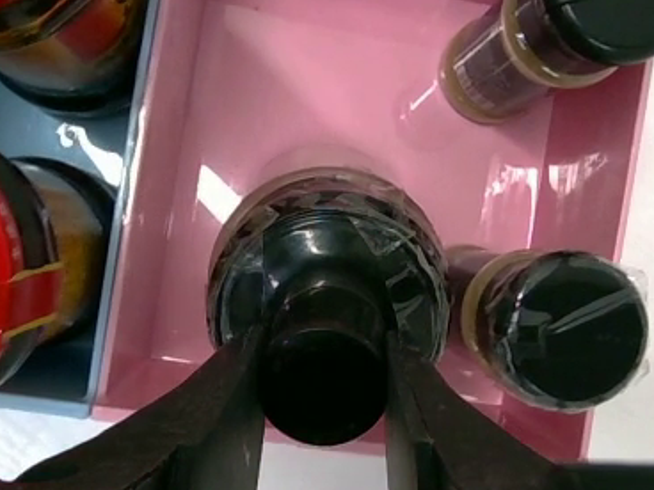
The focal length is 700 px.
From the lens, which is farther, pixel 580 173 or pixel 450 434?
pixel 580 173

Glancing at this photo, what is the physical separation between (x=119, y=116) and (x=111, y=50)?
0.056m

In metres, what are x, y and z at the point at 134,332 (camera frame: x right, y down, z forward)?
(-0.062, 0.028, 0.226)

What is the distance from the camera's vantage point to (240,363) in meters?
0.119

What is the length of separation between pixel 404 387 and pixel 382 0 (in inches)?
7.97

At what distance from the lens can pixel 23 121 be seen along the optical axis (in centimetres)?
25.6

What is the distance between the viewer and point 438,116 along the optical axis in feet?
0.900

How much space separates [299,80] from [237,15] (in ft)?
0.111

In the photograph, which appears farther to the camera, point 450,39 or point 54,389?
point 450,39

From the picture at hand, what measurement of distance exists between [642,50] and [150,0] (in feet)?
0.435

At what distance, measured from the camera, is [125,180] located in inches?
7.80

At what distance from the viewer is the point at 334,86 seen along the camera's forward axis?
0.271 m

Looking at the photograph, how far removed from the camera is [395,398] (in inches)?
4.27

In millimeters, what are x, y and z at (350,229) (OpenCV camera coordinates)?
(5, -3, 156)

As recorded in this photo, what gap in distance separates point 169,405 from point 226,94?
18.7cm

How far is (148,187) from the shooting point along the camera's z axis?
0.216m

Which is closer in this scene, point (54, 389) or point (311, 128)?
point (54, 389)

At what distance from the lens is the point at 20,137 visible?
0.256 m

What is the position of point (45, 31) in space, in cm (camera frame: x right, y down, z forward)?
(-6.3, -4.8, 15.8)

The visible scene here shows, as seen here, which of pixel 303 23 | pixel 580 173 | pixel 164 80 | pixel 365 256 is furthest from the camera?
pixel 303 23

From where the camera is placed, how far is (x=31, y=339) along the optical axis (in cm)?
15.0

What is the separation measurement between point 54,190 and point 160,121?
0.039 meters

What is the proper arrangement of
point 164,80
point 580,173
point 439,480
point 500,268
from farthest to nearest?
1. point 580,173
2. point 164,80
3. point 500,268
4. point 439,480
